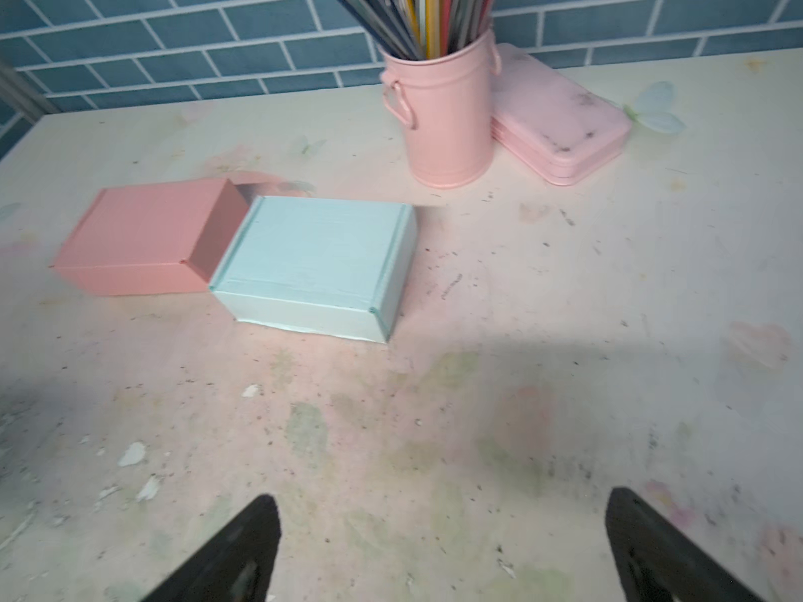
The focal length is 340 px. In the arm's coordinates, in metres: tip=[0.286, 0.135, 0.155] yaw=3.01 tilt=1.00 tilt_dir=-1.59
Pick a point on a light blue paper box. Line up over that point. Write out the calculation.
Light blue paper box: pixel (314, 266)
Spot straight below the gripper: (475, 518)
Gap right in the image: about -0.117 m
Gap up in the image: about 0.170 m
Image right, in the arm's axes = (cos(yaw), sin(yaw)) = (cos(3.01), sin(3.01)) = (-0.991, 0.131)
Image up, in the arm's axes = (-sin(yaw), cos(yaw)) = (-0.131, -0.991)
Move = gap right * image right + gap up * image up = -0.117 * (-0.991, 0.131) + 0.170 * (-0.131, -0.991) = (0.094, -0.184) m
New position = tip + move = (0.286, 0.135) + (0.094, -0.184) = (0.380, -0.049) m
Length of the move = sqrt(0.094^2 + (-0.184)^2) = 0.207 m
Already lined up (within 0.02 m)? 0.207 >= 0.02, so no
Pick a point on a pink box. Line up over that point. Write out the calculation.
Pink box: pixel (147, 243)
Spot straight below the gripper: (475, 518)
Gap right in the image: about -0.294 m
Gap up in the image: about 0.216 m
Image right, in the arm's axes = (cos(yaw), sin(yaw)) = (cos(3.01), sin(3.01)) = (-0.991, 0.131)
Image up, in the arm's axes = (-sin(yaw), cos(yaw)) = (-0.131, -0.991)
Move = gap right * image right + gap up * image up = -0.294 * (-0.991, 0.131) + 0.216 * (-0.131, -0.991) = (0.263, -0.253) m
New position = tip + move = (0.286, 0.135) + (0.263, -0.253) = (0.549, -0.118) m
Length of the move = sqrt(0.263^2 + (-0.253)^2) = 0.365 m
Already lined up (within 0.02 m)? 0.365 >= 0.02, so no
